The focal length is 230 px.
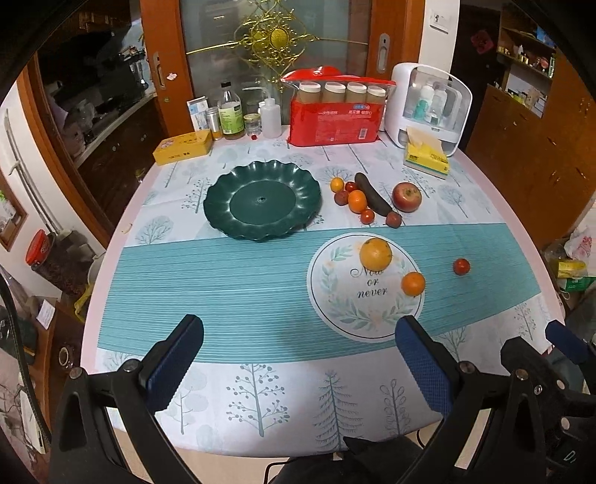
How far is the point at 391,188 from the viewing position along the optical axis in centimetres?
51.2

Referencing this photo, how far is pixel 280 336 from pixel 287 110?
73.6cm

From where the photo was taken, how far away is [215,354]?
0.971 ft

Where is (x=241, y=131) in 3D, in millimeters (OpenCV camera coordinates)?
(-180, -394, 661)

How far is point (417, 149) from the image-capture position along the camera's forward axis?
21.26 inches

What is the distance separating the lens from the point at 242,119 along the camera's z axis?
0.634 meters

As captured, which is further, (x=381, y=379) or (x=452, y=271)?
(x=452, y=271)

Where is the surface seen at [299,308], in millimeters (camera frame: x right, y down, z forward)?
(4, 85, 341)

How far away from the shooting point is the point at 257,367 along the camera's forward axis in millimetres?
287

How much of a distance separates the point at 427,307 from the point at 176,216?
0.537 metres

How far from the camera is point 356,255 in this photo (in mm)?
398

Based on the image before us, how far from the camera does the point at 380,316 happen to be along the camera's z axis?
0.330 meters

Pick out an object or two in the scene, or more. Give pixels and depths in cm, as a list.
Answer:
- apple (407, 196): 42.7 cm
- dark cucumber (373, 198): 44.7 cm
- tomato (461, 266): 35.4 cm
- yellow tin (183, 147): 58.0 cm
- tissue pack (427, 156): 52.8 cm
- white organiser (428, 104): 54.7 cm

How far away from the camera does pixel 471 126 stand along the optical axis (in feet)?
5.215

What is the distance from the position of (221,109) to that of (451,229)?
71.7 centimetres

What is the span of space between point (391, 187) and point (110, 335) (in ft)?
2.264

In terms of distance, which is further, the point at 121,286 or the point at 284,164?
the point at 284,164

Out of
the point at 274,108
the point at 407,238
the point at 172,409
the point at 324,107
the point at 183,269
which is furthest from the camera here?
the point at 274,108
